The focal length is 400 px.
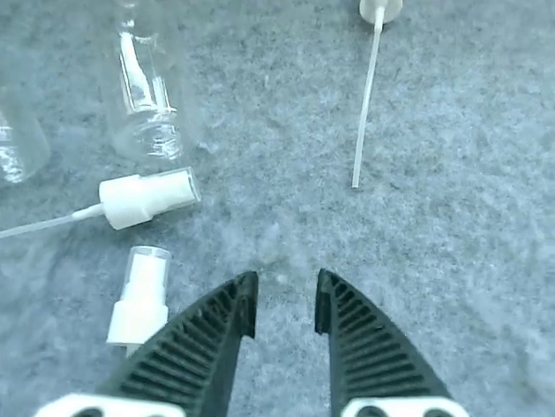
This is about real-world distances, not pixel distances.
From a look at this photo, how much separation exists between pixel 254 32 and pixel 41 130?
0.125m

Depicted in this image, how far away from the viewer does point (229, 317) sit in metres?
0.107

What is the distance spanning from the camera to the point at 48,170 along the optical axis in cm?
20.3

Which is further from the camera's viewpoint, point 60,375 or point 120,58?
point 120,58

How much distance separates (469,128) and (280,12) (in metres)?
0.124

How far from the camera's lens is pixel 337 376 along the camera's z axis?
0.282 feet

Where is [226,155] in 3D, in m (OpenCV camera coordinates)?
(-0.026, -0.027, 0.201)

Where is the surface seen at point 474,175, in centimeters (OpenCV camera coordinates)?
(9.6, -1.6, 19.2)

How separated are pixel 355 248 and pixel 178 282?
0.082m

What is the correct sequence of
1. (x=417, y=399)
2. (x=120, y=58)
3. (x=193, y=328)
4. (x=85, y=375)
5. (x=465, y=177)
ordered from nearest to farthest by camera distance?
(x=417, y=399) < (x=193, y=328) < (x=85, y=375) < (x=465, y=177) < (x=120, y=58)

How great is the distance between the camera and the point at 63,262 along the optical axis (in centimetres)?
18.7

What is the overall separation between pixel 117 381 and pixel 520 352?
6.31 inches

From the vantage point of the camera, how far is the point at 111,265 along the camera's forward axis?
7.31 inches

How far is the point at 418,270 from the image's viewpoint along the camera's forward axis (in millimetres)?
178

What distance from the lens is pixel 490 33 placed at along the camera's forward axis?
8.66 inches

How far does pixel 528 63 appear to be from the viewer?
0.212 meters

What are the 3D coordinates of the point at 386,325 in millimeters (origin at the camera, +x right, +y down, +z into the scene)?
(28, 30, 100)

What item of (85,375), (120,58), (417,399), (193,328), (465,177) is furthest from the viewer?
(120,58)

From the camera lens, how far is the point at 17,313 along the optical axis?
18.0cm

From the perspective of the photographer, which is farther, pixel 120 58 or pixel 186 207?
pixel 120 58

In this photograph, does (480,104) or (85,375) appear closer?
(85,375)

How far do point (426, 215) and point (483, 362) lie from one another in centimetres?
6.7

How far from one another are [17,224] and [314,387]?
0.516 feet
